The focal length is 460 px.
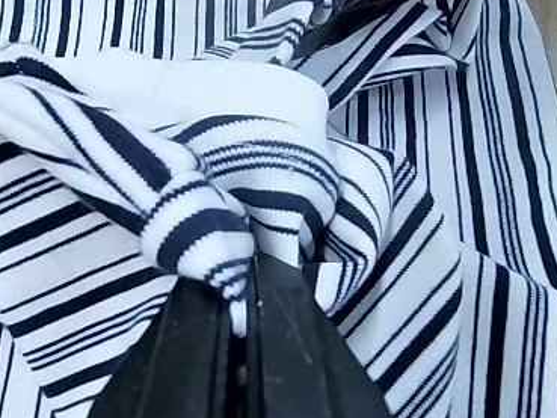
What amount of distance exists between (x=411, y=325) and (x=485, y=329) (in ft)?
0.082

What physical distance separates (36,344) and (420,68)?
0.146 meters

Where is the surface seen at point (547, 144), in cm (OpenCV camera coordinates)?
(9.2, -2.2, 16.5)

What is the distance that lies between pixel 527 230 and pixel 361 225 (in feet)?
0.251

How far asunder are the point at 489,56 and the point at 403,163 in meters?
0.072

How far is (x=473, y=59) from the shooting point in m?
0.182

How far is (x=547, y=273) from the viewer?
0.137 meters

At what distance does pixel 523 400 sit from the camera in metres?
0.117

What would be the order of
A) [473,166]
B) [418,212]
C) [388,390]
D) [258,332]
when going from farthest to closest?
[473,166]
[418,212]
[388,390]
[258,332]

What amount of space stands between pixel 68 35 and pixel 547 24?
7.50 inches

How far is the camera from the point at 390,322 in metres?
0.113

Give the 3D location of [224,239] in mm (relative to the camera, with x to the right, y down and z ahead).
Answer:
(-9, 5, 74)

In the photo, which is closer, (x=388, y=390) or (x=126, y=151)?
(x=126, y=151)

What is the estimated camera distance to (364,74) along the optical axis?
134 millimetres

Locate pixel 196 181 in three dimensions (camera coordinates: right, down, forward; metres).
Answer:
(-0.014, -0.005, 0.077)

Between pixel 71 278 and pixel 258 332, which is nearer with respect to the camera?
pixel 258 332

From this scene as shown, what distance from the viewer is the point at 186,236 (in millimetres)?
73

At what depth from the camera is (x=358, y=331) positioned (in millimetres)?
111

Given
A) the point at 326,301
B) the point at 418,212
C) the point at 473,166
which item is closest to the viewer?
the point at 326,301

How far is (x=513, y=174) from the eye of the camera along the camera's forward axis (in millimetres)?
156

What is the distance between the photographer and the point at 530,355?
0.123 metres

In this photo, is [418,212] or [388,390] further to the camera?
[418,212]
